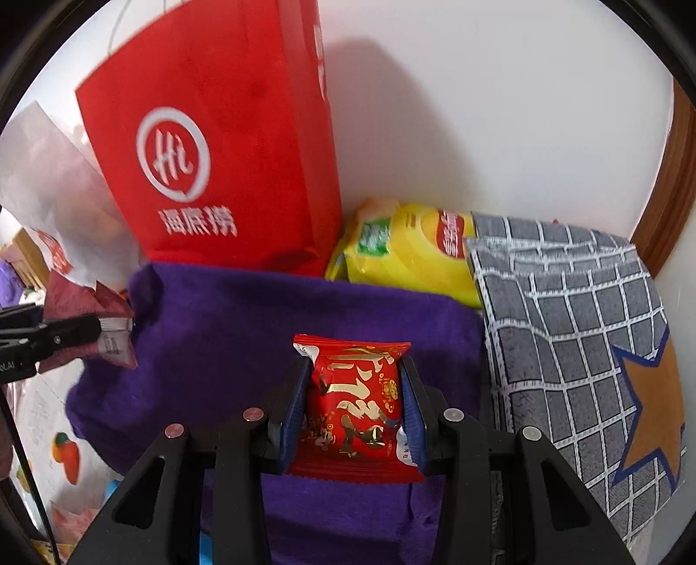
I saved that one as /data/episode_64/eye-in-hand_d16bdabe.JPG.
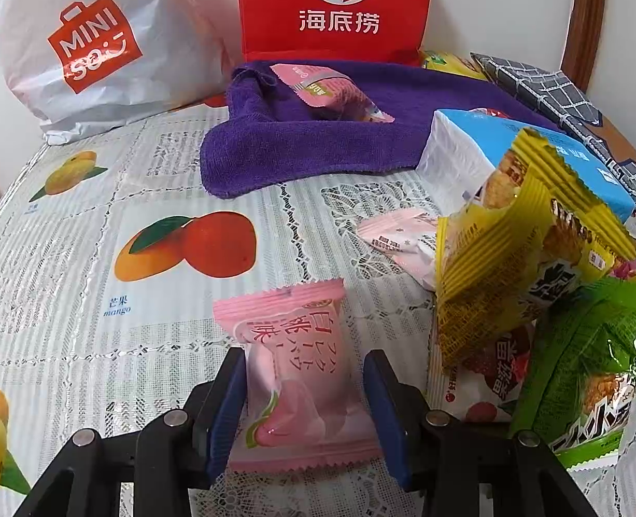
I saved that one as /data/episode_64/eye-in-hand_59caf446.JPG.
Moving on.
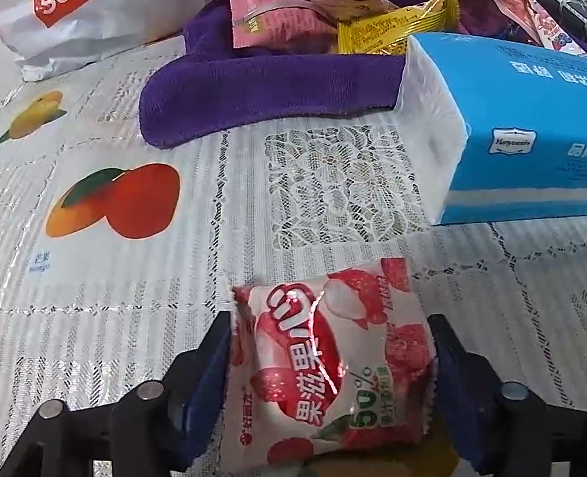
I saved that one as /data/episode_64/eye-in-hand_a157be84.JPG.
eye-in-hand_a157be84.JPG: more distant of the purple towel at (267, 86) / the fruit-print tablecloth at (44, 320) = The purple towel
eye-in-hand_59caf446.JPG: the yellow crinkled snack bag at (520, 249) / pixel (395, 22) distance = 37 cm
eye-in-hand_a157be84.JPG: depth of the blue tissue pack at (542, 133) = 10 cm
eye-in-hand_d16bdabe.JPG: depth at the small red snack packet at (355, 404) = 9 cm
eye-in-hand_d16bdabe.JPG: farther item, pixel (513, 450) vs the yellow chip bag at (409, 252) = The yellow chip bag at (409, 252)
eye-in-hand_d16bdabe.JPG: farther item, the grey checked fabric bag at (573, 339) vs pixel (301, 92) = The grey checked fabric bag at (573, 339)
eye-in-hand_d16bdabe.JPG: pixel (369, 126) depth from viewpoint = 23 cm
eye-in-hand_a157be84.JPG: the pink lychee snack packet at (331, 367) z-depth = 9 cm
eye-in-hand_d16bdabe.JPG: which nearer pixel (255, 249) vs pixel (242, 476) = Pixel (242, 476)
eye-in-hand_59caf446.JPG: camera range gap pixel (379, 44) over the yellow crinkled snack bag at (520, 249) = 26 cm
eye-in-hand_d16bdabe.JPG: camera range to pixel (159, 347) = 22 cm
